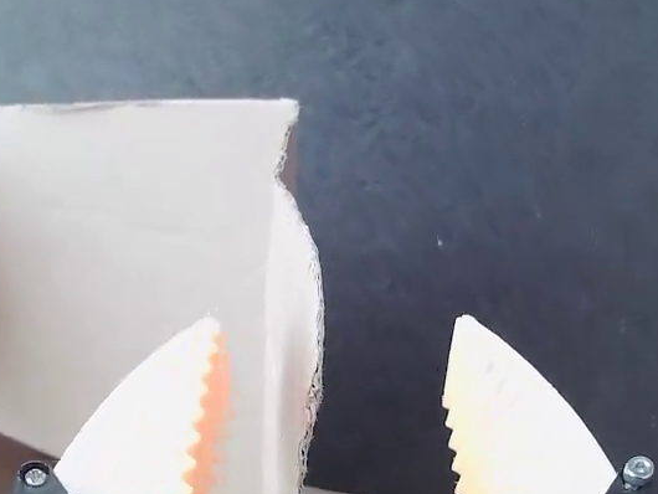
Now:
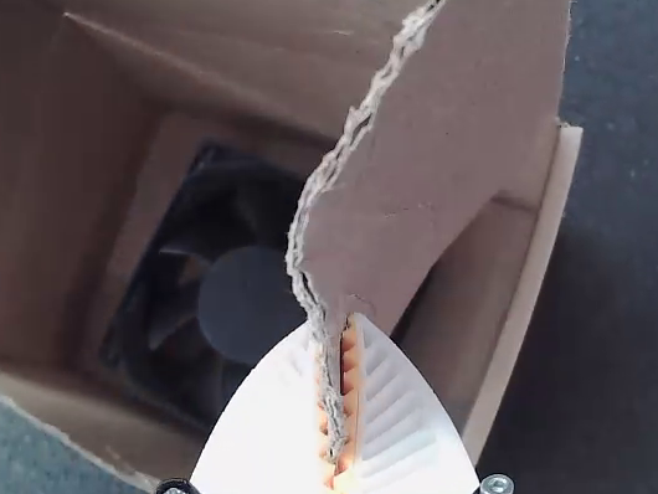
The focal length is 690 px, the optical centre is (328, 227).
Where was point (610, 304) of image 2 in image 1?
out of view
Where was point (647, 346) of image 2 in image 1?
out of view
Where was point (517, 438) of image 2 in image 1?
out of view
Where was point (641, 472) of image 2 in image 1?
out of view
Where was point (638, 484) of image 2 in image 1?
out of view
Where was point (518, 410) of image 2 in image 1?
out of view
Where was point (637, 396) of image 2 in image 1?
out of view
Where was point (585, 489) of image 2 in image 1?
out of view
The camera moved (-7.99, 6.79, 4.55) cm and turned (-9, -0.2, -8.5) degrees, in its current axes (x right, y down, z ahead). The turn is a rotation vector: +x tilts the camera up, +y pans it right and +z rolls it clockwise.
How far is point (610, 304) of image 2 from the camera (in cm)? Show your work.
In image 1: out of view, so can't triangulate
Depth by eye ≈ 23.4 cm
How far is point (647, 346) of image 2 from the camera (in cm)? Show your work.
In image 1: out of view, so can't triangulate
Depth by eye ≈ 22.7 cm
